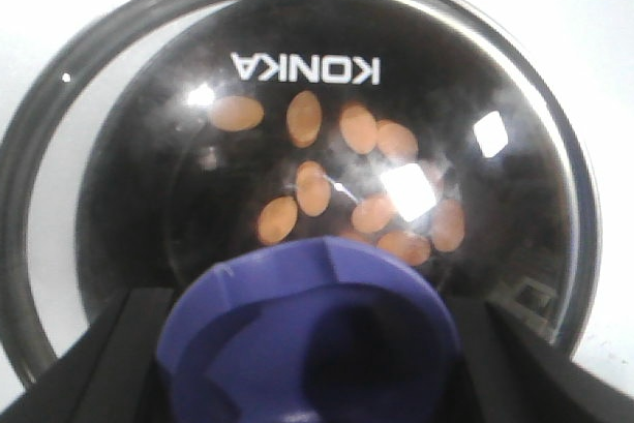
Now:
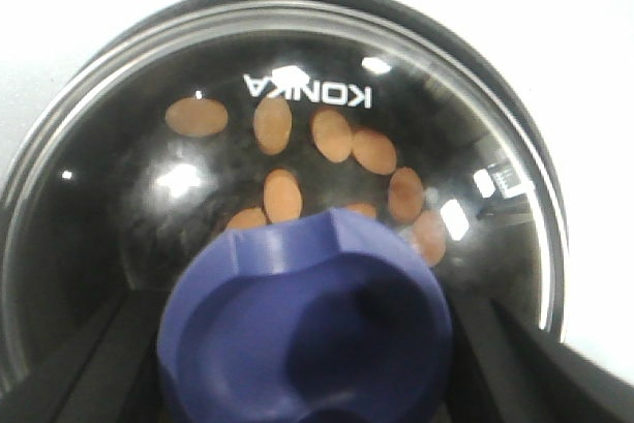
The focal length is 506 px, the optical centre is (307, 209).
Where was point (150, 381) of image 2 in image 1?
on the gripper
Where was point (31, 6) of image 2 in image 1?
[87, 7]
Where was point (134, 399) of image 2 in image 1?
on the gripper
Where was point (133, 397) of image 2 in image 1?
on the gripper
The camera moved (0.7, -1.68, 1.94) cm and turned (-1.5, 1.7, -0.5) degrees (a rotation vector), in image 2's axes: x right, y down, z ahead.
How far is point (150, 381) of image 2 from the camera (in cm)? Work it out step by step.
Same point in image 1: it moves with the camera, so can't triangulate
Depth: about 8.9 cm
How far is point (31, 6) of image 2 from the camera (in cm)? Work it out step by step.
Same point in image 1: (87, 7)
Lens distortion: small
With the camera's turn undone = (87, 7) rotated by (1.5, -1.7, 0.5) degrees = (68, -13)
Disparity in x = 68 - 31 = 37 px
Pixels from centre = 68 - 307 = -239 px
Depth = (focal length * move right - pixels from centre * move ahead) / disparity = (506 * 0.7 - (-239) * 1.94) / 37 = (354.2 - (-463.66)) / 37 = 817.86 / 37 = 22.1 cm
